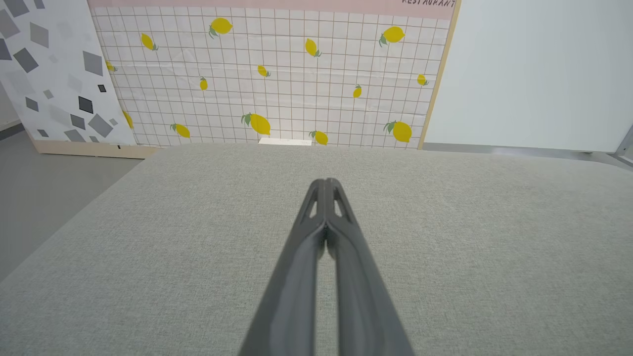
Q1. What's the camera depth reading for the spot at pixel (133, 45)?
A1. Depth: 846 mm.

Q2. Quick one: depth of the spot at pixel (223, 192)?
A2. That's 352 mm.

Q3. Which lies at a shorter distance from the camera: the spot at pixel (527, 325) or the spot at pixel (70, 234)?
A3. the spot at pixel (527, 325)

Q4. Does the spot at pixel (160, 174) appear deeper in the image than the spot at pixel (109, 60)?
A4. no

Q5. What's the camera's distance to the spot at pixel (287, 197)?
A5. Maybe 343 mm.

